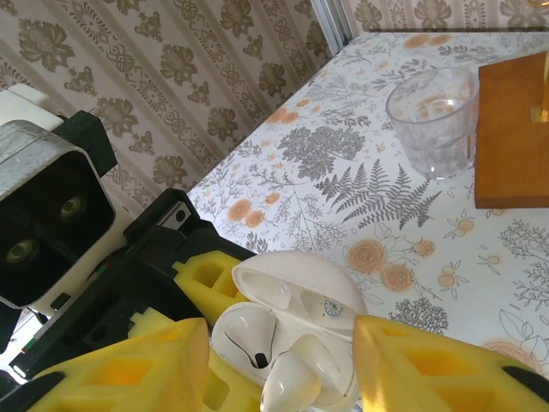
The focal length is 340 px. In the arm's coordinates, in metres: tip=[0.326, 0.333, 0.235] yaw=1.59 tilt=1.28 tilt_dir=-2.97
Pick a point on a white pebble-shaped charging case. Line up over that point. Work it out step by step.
White pebble-shaped charging case: at (304, 308)
Where the gripper would land: (294, 345)
Offset right in the image ≈ 0.004 m
Offset up in the image ≈ 0.009 m
Image right, in the arm's axes = (cos(yaw), sin(yaw)) = (cos(1.59), sin(1.59)) = (-0.019, 1.000)
Image up, in the arm's axes = (-sin(yaw), cos(yaw)) = (-1.000, -0.019)
Move = offset right × image right + offset up × image up = 0.004 × (-0.019, 1.000) + 0.009 × (-1.000, -0.019) = (-0.009, 0.004) m
Goal = tip + move = (0.326, 0.333) + (-0.009, 0.004) = (0.317, 0.337) m
Distance to move = √((-0.009)² + 0.004²) = 0.010 m
Lined up to begin with (within 0.02 m)? 0.010 < 0.02, so yes
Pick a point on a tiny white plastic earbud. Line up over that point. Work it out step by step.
Tiny white plastic earbud: at (292, 386)
Where the gripper would land: (294, 345)
Offset right in the image ≈ 0.001 m
Offset up in the image ≈ -0.013 m
Image right, in the arm's axes = (cos(yaw), sin(yaw)) = (cos(1.59), sin(1.59)) = (-0.019, 1.000)
Image up, in the arm's axes = (-sin(yaw), cos(yaw)) = (-1.000, -0.019)
Move = offset right × image right + offset up × image up = 0.001 × (-0.019, 1.000) + (-0.013) × (-1.000, -0.019) = (0.013, 0.001) m
Goal = tip + move = (0.326, 0.333) + (0.013, 0.001) = (0.339, 0.334) m
Distance to move = √(0.013² + 0.001²) = 0.013 m
Lined up to begin with (within 0.02 m)? 0.013 < 0.02, so yes
